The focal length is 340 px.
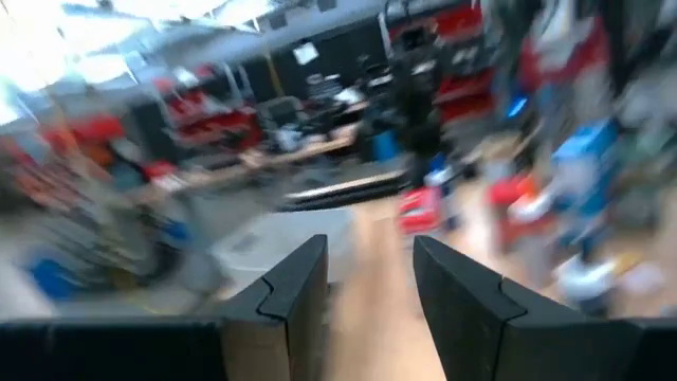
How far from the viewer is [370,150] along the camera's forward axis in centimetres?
233.1

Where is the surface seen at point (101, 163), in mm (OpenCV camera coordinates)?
(-1771, -222, 2500)

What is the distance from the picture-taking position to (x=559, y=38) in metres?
0.554

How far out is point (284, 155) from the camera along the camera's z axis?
221.0 centimetres

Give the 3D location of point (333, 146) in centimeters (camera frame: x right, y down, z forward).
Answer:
(-4.7, -28.9, 211.4)

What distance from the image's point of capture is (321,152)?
215.0 centimetres

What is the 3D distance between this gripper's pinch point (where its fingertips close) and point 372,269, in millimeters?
405

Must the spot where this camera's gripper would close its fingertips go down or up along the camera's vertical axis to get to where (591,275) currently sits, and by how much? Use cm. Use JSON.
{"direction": "down", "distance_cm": 3.8}

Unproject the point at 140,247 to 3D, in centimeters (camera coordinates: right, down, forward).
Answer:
(-163.5, 43.5, 276.4)

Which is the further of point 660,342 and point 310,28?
point 310,28

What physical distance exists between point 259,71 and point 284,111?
1.097 metres

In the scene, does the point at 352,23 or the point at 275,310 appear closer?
the point at 275,310

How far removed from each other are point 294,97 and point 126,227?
2081 mm

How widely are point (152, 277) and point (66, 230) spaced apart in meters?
0.780

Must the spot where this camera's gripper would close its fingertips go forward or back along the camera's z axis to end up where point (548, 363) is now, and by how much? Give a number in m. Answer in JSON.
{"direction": "back", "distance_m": 0.062}

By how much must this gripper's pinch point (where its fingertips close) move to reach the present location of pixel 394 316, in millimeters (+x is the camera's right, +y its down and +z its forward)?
(50, 123, 283)

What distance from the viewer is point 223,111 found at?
4484mm

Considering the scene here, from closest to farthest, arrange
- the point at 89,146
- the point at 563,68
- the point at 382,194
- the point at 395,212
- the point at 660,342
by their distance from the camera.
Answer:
the point at 660,342 < the point at 563,68 < the point at 395,212 < the point at 382,194 < the point at 89,146

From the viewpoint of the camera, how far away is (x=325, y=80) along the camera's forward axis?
4.449 meters

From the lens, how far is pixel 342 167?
378.2 centimetres

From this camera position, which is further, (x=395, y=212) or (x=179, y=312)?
(x=179, y=312)

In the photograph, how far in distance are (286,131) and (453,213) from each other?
1884 millimetres

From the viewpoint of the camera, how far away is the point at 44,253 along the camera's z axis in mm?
2912

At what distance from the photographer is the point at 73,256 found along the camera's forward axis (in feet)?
9.212

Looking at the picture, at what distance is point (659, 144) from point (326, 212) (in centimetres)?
42.5

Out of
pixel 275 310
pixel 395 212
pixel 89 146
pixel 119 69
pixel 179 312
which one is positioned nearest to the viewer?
pixel 275 310

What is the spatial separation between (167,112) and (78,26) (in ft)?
4.037
